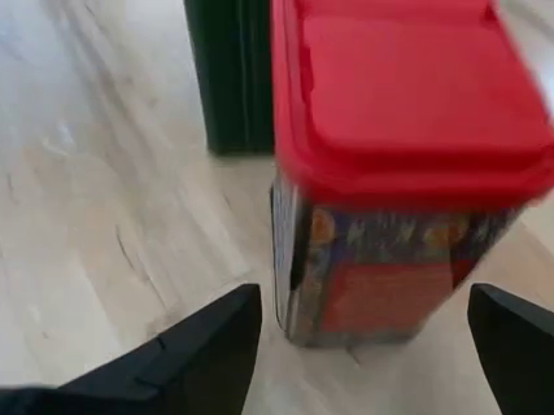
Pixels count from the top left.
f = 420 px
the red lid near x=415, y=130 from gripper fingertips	2.3in
